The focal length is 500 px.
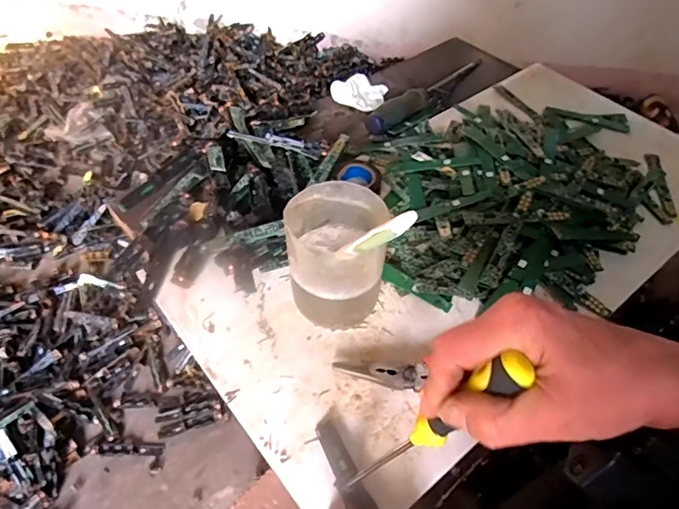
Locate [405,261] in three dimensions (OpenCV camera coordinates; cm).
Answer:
(6.1, 0.7, 46.3)

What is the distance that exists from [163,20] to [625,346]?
143.7 centimetres

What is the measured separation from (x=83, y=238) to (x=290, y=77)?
0.644 metres

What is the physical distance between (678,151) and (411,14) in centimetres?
84.3

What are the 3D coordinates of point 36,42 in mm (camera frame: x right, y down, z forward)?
(-835, -583, 1384)

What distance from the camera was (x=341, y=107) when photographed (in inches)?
24.72

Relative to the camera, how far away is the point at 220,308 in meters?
0.423

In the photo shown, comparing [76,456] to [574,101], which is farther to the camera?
[76,456]

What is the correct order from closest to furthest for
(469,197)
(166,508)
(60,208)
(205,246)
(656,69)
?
(205,246)
(469,197)
(166,508)
(60,208)
(656,69)

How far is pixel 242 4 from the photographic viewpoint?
1.301 metres

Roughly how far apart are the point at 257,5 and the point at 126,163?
0.540 metres

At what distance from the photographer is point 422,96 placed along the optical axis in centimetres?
60.5

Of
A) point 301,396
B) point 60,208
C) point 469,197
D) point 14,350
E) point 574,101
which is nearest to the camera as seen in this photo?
point 301,396

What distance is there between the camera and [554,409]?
236mm

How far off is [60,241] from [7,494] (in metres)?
0.465

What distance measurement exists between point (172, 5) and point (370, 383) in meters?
1.306

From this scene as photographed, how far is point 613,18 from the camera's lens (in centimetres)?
114.7

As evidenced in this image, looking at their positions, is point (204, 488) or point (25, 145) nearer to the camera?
point (204, 488)

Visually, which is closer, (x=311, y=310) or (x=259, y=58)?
(x=311, y=310)

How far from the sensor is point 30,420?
0.750m

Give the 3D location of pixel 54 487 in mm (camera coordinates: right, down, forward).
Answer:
(-403, 329, 710)

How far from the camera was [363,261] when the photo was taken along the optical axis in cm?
34.5

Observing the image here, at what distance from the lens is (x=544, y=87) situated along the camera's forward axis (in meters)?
0.640
